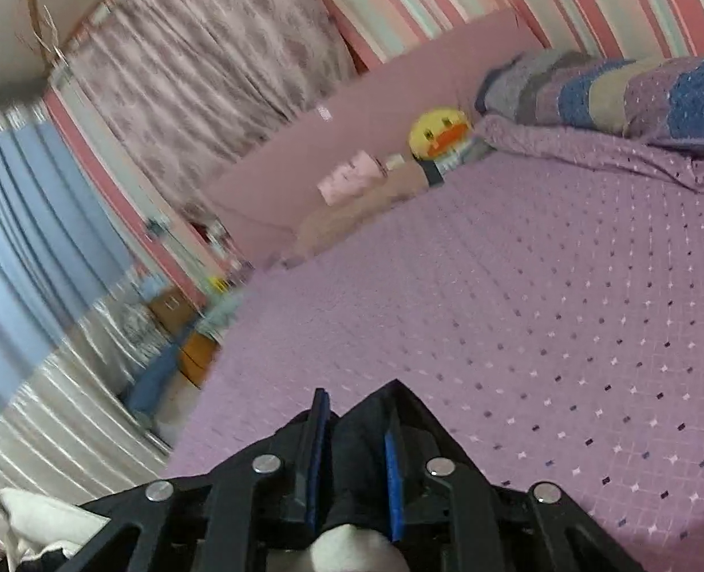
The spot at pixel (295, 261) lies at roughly 1.49 m from the camera.
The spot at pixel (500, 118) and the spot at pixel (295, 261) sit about 1.05 m from each other.
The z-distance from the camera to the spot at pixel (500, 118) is 1.24 m.
